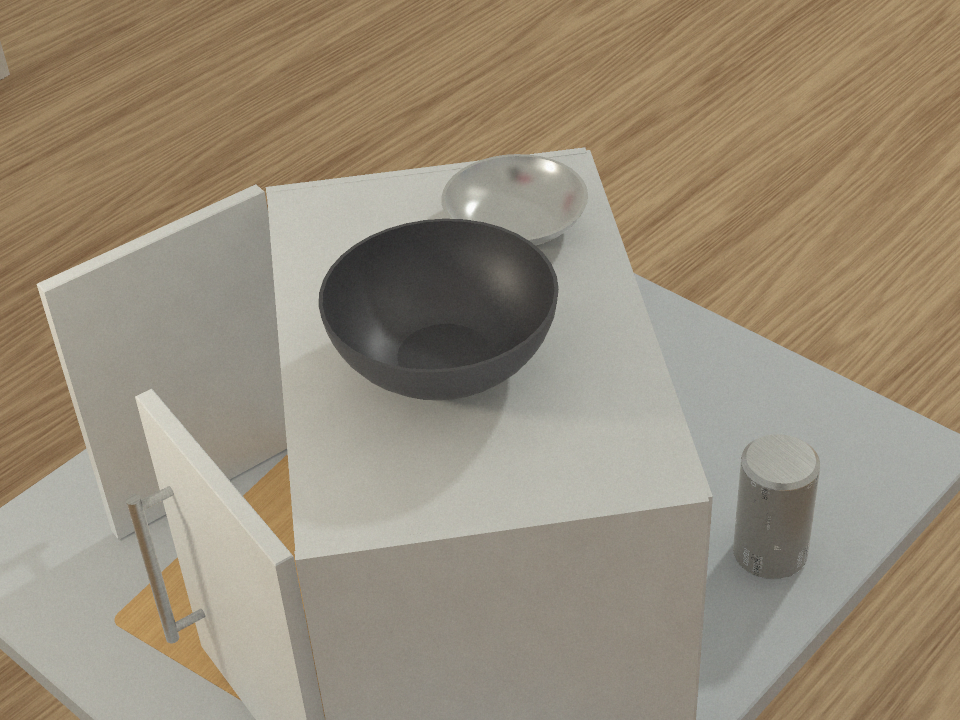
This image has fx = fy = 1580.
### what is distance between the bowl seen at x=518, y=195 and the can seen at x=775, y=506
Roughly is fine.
0.3 metres

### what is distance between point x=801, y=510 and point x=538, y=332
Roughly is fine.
0.4 metres

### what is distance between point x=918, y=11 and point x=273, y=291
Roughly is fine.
2.2 metres

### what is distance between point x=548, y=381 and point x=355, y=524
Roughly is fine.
0.2 metres

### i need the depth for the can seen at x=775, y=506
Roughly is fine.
1.3 metres

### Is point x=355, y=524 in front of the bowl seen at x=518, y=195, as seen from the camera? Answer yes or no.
yes

